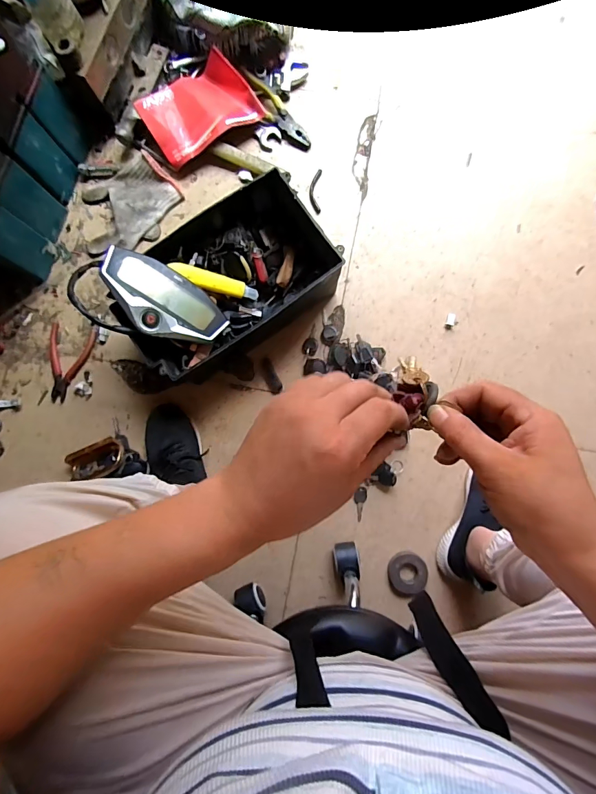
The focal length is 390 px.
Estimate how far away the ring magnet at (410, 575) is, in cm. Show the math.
Edge pixels: (407, 551), (407, 599)
Real size ≈ 8.3 cm
Size in pixels = 599 - 551 = 48 px
Depth = focal length · real size / size in pixels = 390 · 8.3 / 48 = 67.4 cm
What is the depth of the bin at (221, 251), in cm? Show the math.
Edge pixels: (132, 341), (316, 222)
Real size ≈ 37.2 cm
Size in pixels = √((316 - 132)² + (341 - 222)²) = 219 px
Depth = focal length · real size / size in pixels = 390 · 37.2 / 219 = 66.2 cm
